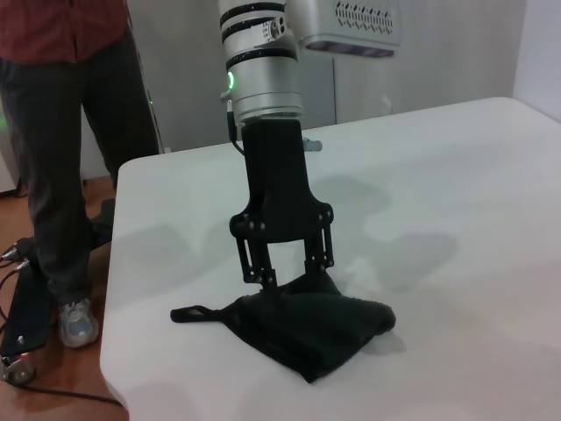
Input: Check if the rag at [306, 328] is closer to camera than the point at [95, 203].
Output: yes
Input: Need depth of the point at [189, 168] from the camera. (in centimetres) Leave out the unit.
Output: 67.7
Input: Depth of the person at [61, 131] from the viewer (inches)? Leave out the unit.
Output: 47.2
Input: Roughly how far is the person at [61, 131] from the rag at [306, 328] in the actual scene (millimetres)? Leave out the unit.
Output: 988
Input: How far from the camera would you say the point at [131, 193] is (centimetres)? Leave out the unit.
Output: 63.7
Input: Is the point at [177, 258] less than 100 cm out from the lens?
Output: yes
